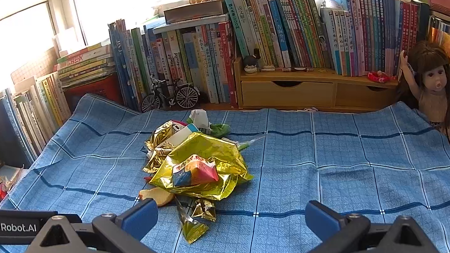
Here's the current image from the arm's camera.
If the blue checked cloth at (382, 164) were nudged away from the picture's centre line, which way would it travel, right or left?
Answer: right
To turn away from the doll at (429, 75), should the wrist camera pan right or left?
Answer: left
